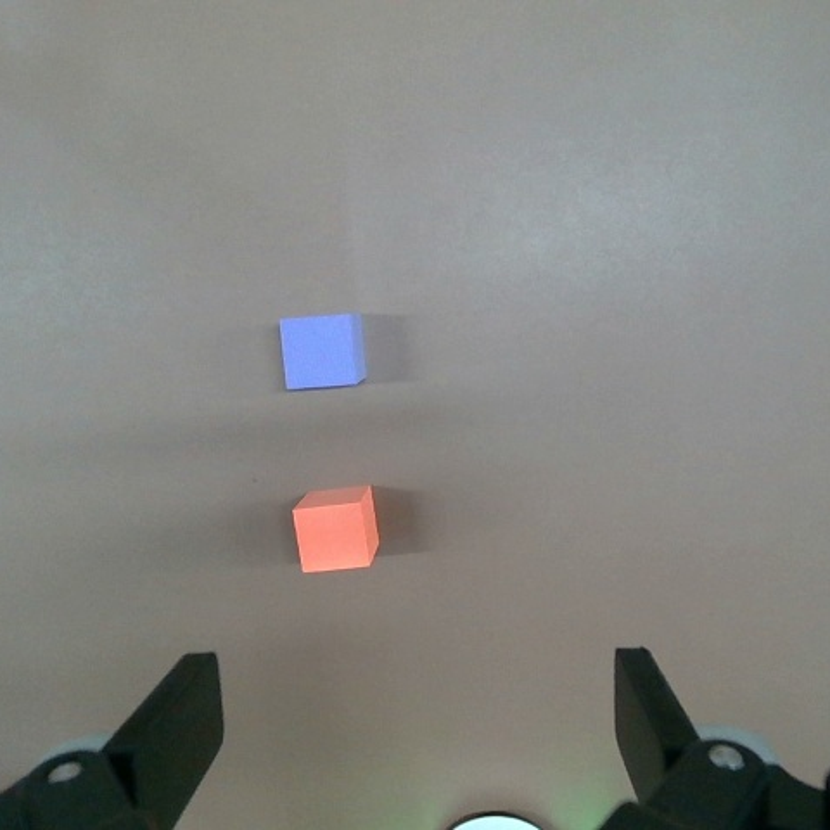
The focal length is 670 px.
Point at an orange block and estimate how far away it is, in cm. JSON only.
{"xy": [332, 519], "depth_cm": 58.8}
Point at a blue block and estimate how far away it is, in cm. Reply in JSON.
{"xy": [322, 346], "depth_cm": 56.1}
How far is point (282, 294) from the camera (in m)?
0.613
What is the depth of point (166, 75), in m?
0.580
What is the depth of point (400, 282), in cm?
60.9
